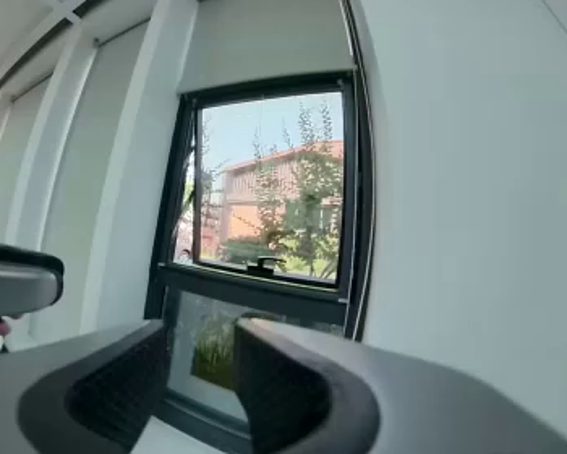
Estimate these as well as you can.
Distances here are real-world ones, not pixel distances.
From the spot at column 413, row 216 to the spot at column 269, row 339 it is 49.7cm.
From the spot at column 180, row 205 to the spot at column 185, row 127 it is 35.0cm.
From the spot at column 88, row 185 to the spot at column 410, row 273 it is 130.6cm.
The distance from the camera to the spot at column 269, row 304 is 81.0cm.
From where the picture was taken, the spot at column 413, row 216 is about 50.7cm away.
